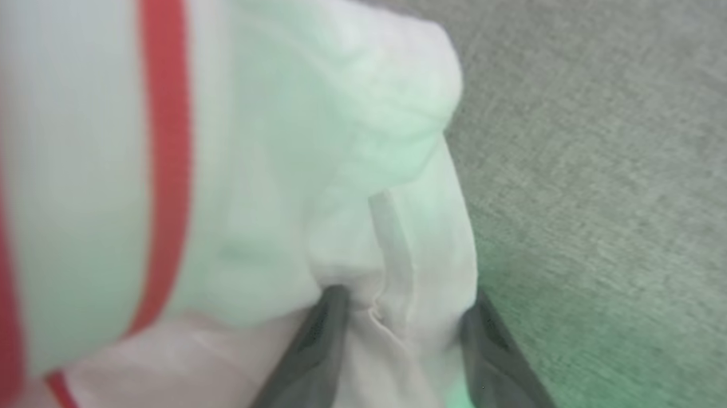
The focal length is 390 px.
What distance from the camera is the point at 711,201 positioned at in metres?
0.08

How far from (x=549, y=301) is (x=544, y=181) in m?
0.03

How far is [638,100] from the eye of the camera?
86mm

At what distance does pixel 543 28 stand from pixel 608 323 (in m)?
0.07

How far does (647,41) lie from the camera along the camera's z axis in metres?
0.09

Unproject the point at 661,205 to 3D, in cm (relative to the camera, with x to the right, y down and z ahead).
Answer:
(6.6, 0.0, 8.2)

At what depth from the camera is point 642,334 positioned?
0.08 m

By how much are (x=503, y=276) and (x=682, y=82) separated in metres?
0.06

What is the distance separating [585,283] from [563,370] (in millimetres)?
20

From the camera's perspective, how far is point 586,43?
8.9 centimetres

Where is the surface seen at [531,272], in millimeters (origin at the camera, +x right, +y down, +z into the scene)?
(37, 15, 83)

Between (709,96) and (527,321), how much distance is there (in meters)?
0.07

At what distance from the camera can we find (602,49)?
8.8 centimetres

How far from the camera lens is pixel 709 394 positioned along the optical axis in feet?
0.25

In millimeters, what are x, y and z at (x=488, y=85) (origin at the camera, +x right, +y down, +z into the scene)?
(28, -27, 89)

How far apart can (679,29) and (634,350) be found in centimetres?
7.5

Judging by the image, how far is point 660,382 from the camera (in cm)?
7.8

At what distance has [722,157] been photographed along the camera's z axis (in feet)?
0.27
